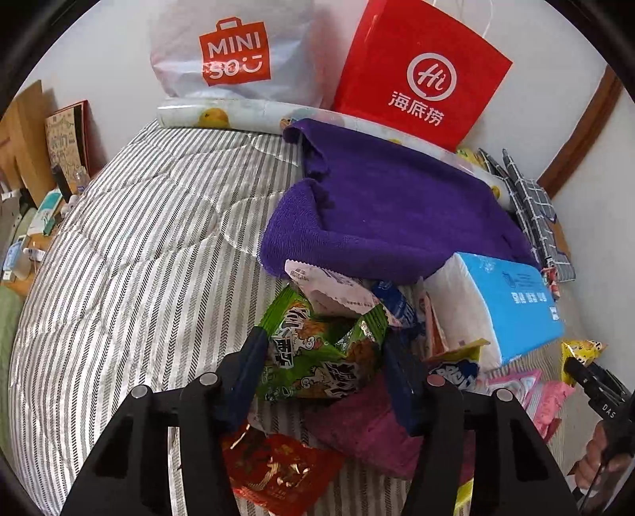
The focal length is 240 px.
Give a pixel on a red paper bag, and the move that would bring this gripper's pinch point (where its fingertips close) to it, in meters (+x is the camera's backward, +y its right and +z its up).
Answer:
(421, 76), offset (-0.127, 0.149, 0.328)

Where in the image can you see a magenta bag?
[365, 429]

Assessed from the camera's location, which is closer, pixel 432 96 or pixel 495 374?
pixel 495 374

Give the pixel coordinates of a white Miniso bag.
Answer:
[234,52]

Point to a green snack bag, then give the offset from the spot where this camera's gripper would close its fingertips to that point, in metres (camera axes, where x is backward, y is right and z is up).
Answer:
[318, 357], offset (0.030, -0.002, -0.003)

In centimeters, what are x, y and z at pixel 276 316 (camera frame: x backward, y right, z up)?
(-11.3, -2.2, -2.2)

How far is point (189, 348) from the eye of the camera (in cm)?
12.2

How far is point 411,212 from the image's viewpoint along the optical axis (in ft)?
0.857

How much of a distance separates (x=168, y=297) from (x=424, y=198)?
0.304m

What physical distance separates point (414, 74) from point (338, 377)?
39.7 centimetres

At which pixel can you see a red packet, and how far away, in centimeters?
[278,472], 7.8 centimeters

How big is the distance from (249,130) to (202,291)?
0.783 ft

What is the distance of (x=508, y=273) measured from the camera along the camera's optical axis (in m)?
0.155

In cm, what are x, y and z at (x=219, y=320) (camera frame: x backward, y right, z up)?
(-13.8, -6.3, -3.1)

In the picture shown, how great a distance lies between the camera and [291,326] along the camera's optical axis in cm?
10.8

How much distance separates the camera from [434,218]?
27.1 cm

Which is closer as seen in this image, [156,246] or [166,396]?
[166,396]

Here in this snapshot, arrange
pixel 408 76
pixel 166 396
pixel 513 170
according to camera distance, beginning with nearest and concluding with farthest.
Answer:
pixel 166 396
pixel 408 76
pixel 513 170

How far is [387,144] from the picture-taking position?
0.974 ft

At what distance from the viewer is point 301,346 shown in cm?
10.1

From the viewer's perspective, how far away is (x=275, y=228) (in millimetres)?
154

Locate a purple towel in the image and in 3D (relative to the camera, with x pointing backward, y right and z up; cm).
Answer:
(397, 206), at (-25.8, 8.4, 7.1)

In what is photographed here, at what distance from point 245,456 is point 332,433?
0.045 metres
